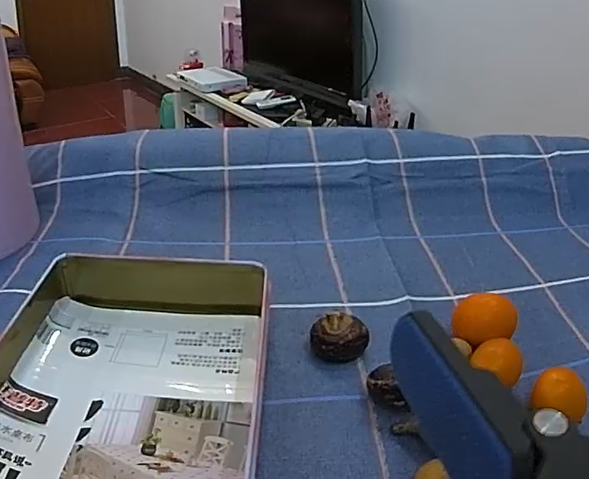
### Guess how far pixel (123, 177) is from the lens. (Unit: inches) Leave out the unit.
19.2

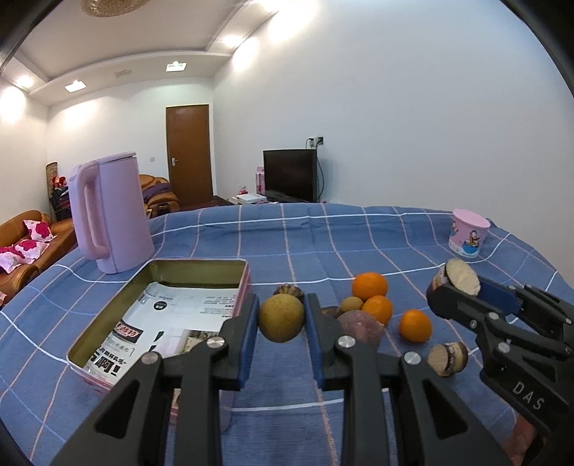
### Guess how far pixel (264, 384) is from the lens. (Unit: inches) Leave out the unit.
6.3

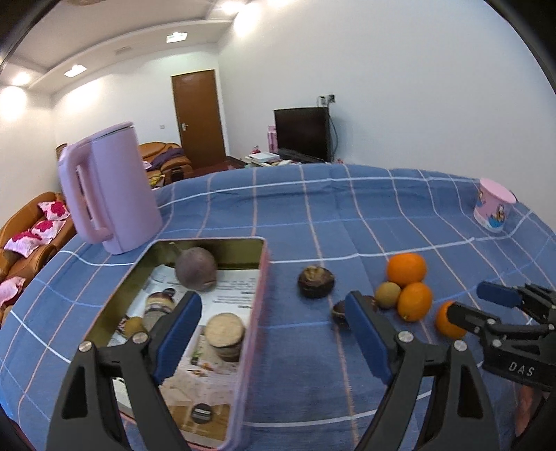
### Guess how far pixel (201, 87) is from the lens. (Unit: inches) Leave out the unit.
127.6

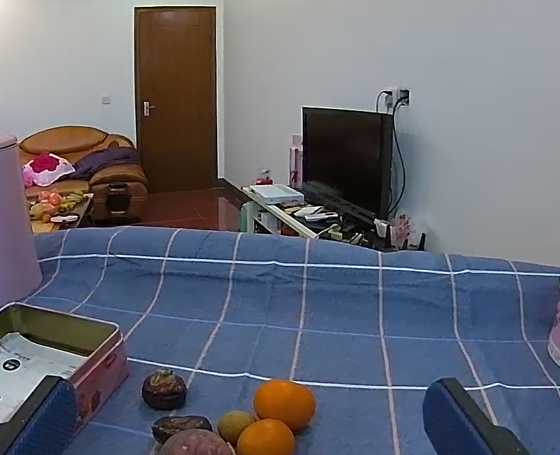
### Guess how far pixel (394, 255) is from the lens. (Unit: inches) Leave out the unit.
19.8

